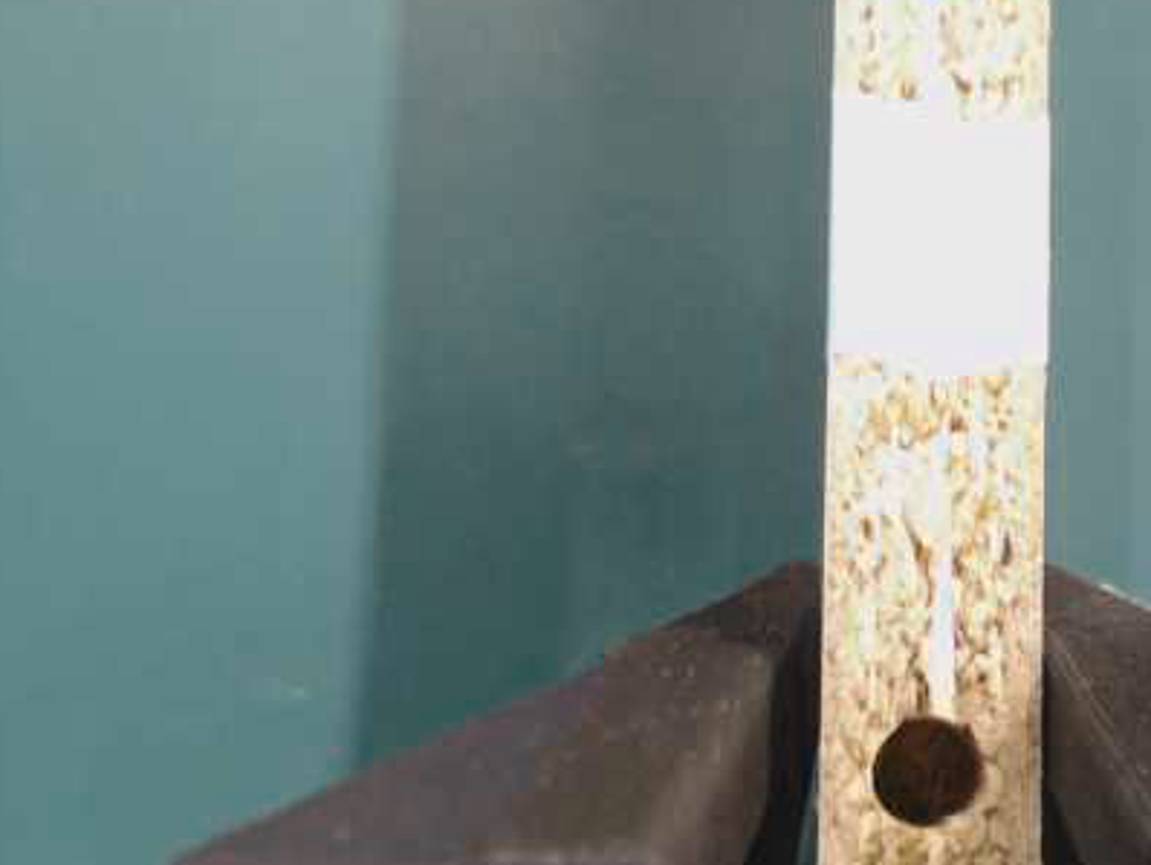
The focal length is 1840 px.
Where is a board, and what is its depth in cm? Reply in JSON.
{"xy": [941, 302], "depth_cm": 12.6}
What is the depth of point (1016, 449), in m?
0.12
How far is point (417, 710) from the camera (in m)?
0.16
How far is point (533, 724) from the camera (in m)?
0.10
